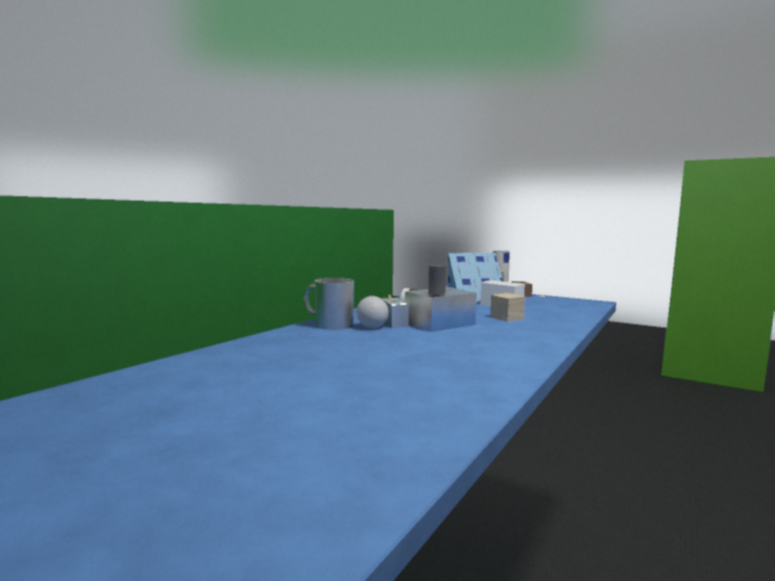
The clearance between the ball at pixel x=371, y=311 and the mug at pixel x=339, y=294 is 0.4 inches.
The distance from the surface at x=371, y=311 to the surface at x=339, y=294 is 2.9 inches.
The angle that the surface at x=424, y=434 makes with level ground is 0 deg.
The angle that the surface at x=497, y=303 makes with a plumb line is 0 deg.
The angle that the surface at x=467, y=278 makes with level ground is 54 deg.
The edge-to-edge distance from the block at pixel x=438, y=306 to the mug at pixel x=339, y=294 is 4.4 inches.
